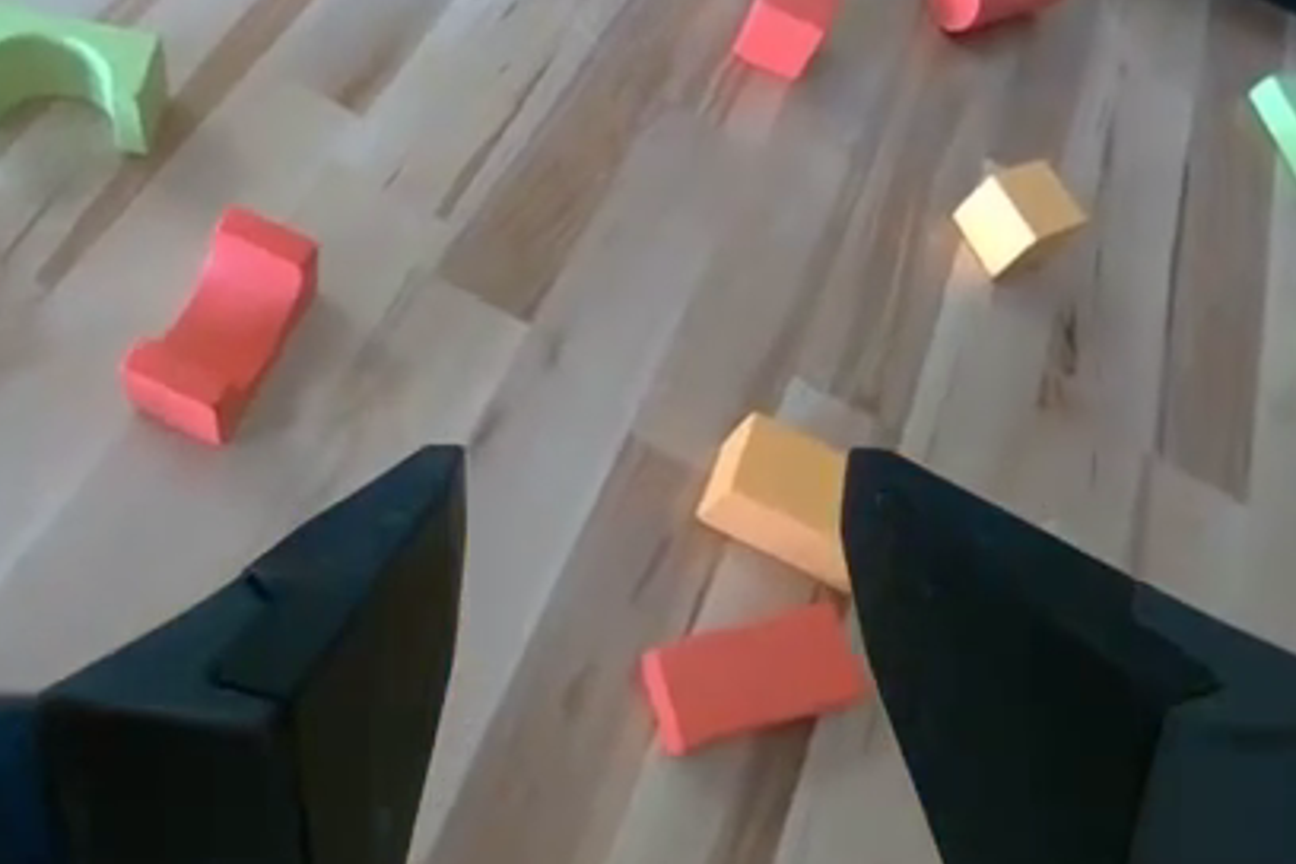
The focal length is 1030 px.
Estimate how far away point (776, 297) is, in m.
0.374
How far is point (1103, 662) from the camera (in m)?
0.065
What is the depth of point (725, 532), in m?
0.326
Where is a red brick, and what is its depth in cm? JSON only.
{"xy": [757, 671], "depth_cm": 29.4}
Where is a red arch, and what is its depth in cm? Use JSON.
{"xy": [223, 322], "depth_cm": 31.0}
